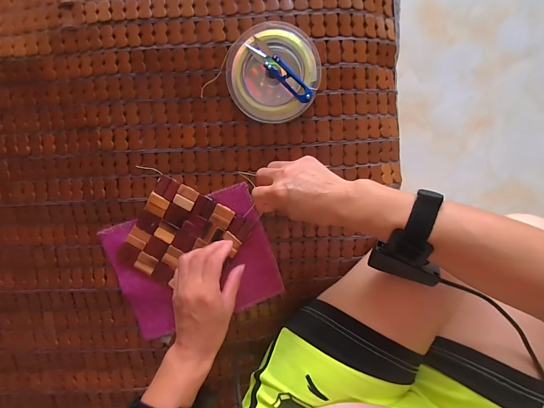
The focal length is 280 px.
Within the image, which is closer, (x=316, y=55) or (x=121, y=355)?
(x=316, y=55)

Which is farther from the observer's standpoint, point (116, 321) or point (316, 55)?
point (116, 321)

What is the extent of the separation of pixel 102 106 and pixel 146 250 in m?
0.206

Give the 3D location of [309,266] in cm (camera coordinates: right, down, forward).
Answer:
(5.6, 9.3, 40.6)

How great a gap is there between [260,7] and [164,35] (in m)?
0.129

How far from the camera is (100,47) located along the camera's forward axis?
0.361 meters

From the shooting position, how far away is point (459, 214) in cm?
23.9

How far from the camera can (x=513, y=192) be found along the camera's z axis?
72.1 cm

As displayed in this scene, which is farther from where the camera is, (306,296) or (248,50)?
(306,296)

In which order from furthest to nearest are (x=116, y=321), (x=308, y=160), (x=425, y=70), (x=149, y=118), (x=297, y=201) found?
(x=425, y=70) → (x=116, y=321) → (x=149, y=118) → (x=308, y=160) → (x=297, y=201)

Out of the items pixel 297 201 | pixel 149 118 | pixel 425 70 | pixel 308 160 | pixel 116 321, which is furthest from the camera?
pixel 425 70

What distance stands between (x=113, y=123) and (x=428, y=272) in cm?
42.8

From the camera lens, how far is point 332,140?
14.46 inches

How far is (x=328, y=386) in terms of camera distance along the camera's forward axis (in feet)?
1.068

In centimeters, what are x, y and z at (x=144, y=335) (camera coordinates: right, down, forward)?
(-19.0, 19.7, 41.1)

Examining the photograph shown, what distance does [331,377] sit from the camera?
12.88 inches

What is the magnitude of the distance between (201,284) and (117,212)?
17.4 centimetres

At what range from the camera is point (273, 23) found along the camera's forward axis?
0.340m

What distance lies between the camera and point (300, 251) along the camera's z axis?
399 mm

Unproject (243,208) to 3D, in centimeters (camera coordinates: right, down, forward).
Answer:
(-3.9, 0.7, 38.3)

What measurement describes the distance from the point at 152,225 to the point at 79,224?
11.0 centimetres

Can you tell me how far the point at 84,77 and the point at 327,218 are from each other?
36.9 cm

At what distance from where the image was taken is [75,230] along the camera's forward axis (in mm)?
400
